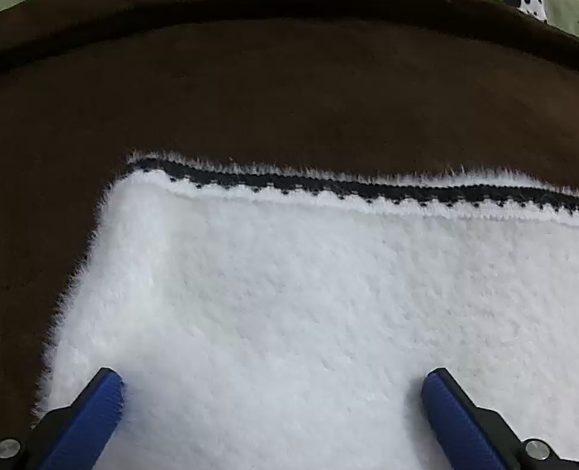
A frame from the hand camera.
Please identify which of the fluffy white garment @ column 326, row 306 and the brown blanket @ column 267, row 87 is nearest the camera. The fluffy white garment
depth of pixel column 463, row 89
[m] 0.262 meters
Answer this for the image: pixel column 491, row 257 closer to the camera than pixel column 308, row 429? Write 1 for yes and 0 for no. 0
